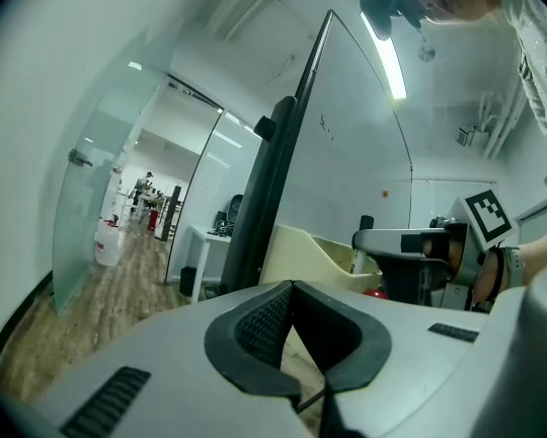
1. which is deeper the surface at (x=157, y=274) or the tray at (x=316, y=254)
the surface at (x=157, y=274)
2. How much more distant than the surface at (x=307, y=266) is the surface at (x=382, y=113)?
30 centimetres
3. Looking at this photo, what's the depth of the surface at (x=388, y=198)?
49 centimetres
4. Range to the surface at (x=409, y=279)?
14 centimetres
